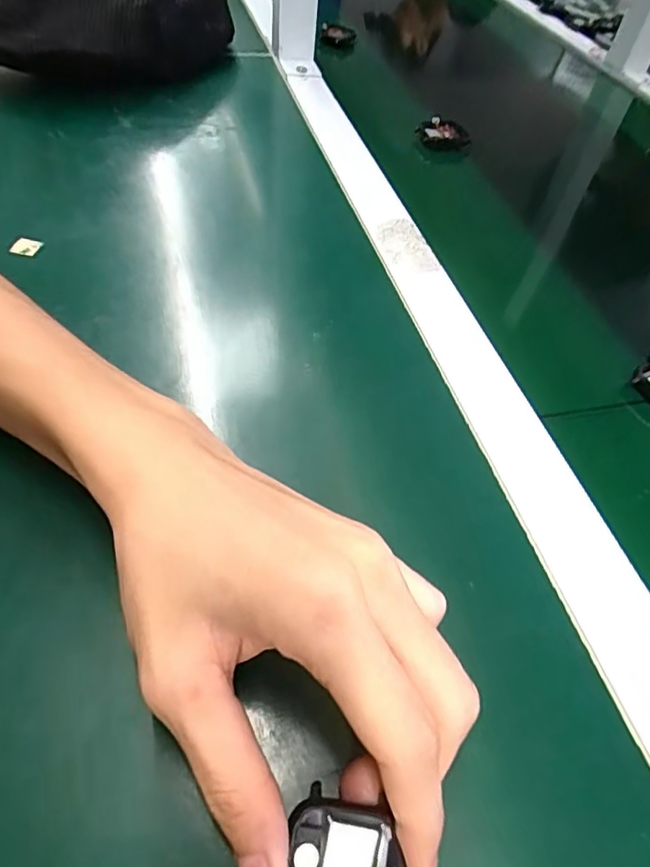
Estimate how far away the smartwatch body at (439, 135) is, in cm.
49.4
